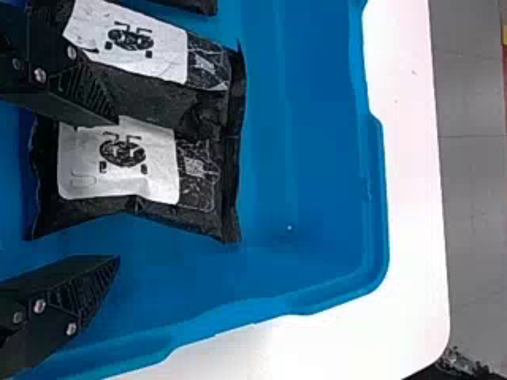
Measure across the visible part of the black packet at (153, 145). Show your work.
True size ~ 12.0 cm
Endpoints: (30, 143), (239, 148)
Apparent size = sqrt((239 - 30)**2 + (148 - 143)**2) = 209 px
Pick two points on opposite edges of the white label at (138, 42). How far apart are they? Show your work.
True size ~ 6.5 cm
Endpoints: (68, 22), (187, 57)
Apparent size = sqrt((187 - 68)**2 + (57 - 22)**2) = 124 px
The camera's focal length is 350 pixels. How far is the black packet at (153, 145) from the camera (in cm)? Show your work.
Distance = focal length * true size / apparent size = 350 * 12.0 / 209 = 20.1 cm
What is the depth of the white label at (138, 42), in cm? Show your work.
Distance = focal length * true size / apparent size = 350 * 6.5 / 124 = 18.3 cm
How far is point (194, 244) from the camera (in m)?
0.253
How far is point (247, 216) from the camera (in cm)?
27.3
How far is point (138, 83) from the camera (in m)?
0.187
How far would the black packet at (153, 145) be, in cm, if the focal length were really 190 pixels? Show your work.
Distance = focal length * true size / apparent size = 190 * 12.0 / 209 = 10.9 cm
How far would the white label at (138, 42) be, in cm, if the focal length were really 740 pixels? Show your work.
Distance = focal length * true size / apparent size = 740 * 6.5 / 124 = 38.8 cm
